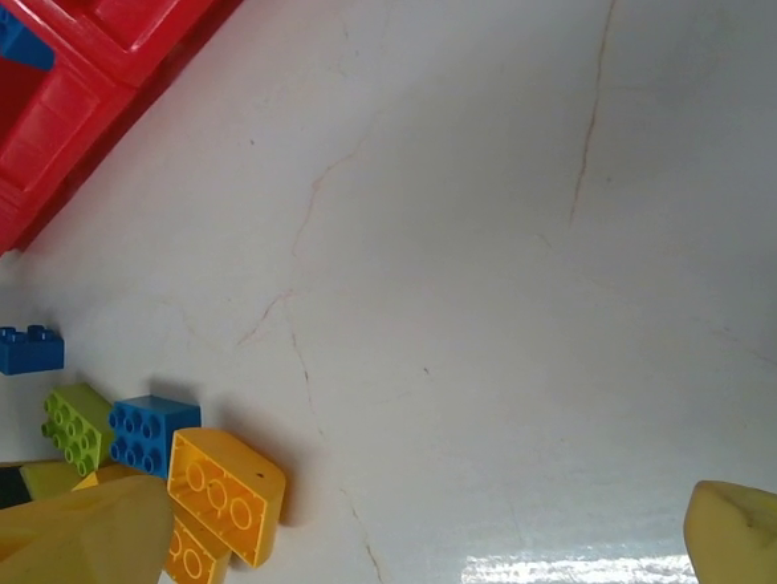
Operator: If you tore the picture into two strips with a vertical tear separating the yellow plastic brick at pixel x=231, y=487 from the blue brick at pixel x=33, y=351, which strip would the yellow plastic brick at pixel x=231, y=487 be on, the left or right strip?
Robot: Right.
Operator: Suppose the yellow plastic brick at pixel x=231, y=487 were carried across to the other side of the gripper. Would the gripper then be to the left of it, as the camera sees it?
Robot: Yes.
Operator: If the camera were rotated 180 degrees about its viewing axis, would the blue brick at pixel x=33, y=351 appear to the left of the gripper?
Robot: No.
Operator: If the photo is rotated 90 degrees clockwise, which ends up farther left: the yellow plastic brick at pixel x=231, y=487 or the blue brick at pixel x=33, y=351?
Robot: The yellow plastic brick.
